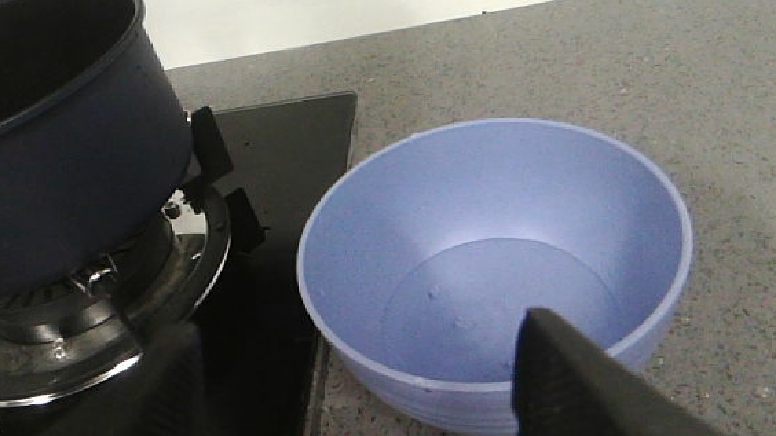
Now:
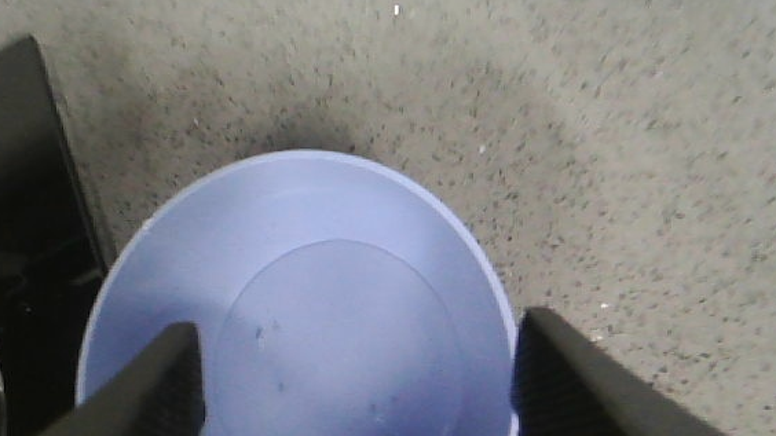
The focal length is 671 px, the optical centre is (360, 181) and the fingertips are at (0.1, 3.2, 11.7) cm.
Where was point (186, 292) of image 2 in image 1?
[401, 222]
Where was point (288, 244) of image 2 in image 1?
[494, 230]
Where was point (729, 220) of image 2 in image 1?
out of view
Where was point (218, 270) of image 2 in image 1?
[435, 220]
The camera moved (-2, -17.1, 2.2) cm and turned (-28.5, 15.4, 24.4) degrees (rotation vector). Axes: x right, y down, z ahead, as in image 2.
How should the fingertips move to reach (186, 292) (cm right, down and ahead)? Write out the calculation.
Same point in image 1: (401, 222)
Lens distortion: small
Without the rotation = (401, 222) rotated by (28.5, -15.4, -24.4) degrees = (152, -107)
Parallax in y = -107 − 292 = -399 px
Pixels from centre = -107 − 181 = -288 px
Depth = (focal length × move down − pixels from centre × move ahead) ÷ parallax = (671 × (-17.1) − (-288) × 2.2) ÷ (-399) = (-11474.1 − (-633.6)) ÷ (-399) = -10840.5 ÷ (-399) = 27.2 cm
Right of the camera = (x − centre x) × depth ÷ focal length = (186 − 360) × 27.2 ÷ 671 = -7.1 cm
Down from the camera = (y − centre y) × depth ÷ focal length = (292 − 181) × 27.2 ÷ 671 = 4.5 cm
From the fingertips = (right, down, depth) − fingertips = (-7.1, 4.5, 27.2) − (0.1, 3.2, 11.7) = (-7.2, 1.3, 15.5) cm
Between the fingers? no
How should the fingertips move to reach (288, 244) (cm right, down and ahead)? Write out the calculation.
Same point in image 1: (494, 230)
Lens distortion: small
Without the rotation = (494, 230) rotated by (28.5, -15.4, -24.4) degrees = (250, -139)
Parallax in y = -139 − 244 = -383 px
Pixels from centre = -139 − 181 = -320 px
Depth = (focal length × move down − pixels from centre × move ahead) ÷ parallax = (671 × (-17.1) − (-320) × 2.2) ÷ (-383) = (-11474.1 − (-704)) ÷ (-383) = -10770.1 ÷ (-383) = 28.1 cm
Right of the camera = (x − centre x) × depth ÷ focal length = (288 − 360) × 28.1 ÷ 671 = -3.0 cm
Down from the camera = (y − centre y) × depth ÷ focal length = (244 − 181) × 28.1 ÷ 671 = 2.6 cm
From the fingertips = (right, down, depth) − fingertips = (-3.0, 2.6, 28.1) − (0.1, 3.2, 11.7) = (-3.1, -0.6, 16.4) cm
Between the fingers? no
